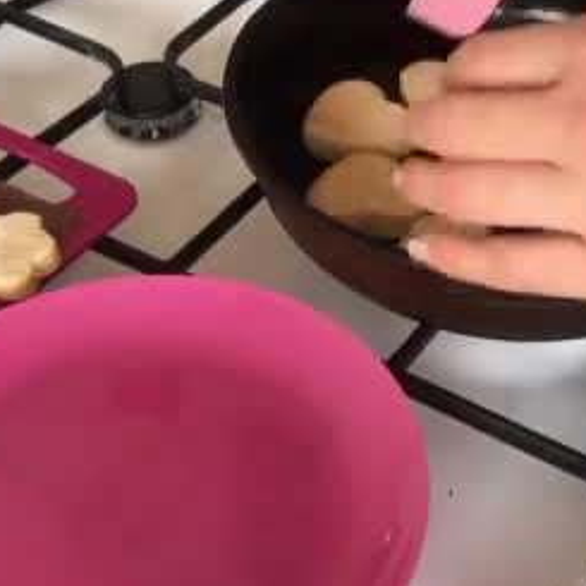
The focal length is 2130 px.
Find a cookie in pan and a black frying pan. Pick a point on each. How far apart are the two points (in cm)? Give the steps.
Cookie in pan: at (355, 123), depth ≈ 102.6 cm
Black frying pan: at (391, 41), depth ≈ 110.2 cm
Gap across the image ≈ 4.8 cm
Depth gap = 110.2 - 102.6 = 7.6 cm
Straight-line distance = √(gap across the image² + depth gap²) = √(4.8² + 7.6²) = 9.0 cm
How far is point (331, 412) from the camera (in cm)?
87.1
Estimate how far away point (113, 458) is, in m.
0.86
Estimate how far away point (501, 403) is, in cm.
92.6
